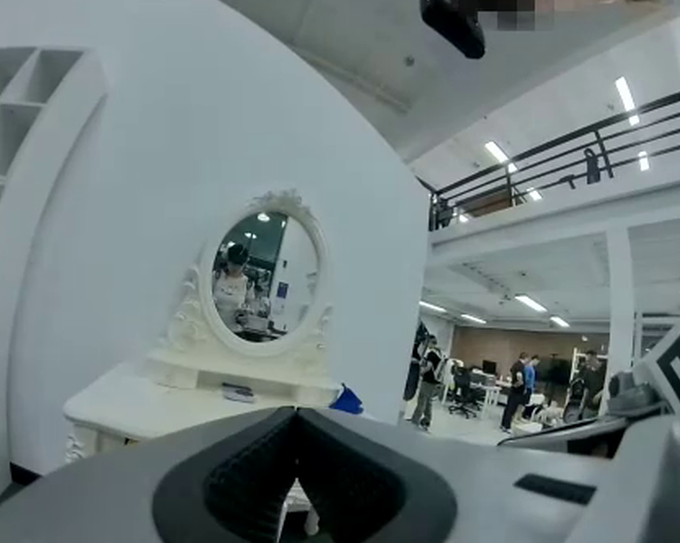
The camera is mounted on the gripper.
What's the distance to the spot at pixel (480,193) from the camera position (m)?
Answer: about 3.676 meters
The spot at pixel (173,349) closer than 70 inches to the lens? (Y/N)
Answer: Y
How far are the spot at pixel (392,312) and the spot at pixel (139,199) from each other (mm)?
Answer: about 1304 millimeters
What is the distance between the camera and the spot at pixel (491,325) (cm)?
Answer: about 678.3 centimeters
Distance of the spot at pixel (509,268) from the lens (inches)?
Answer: about 148.3 inches
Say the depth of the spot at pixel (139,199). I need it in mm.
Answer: about 765 millimeters
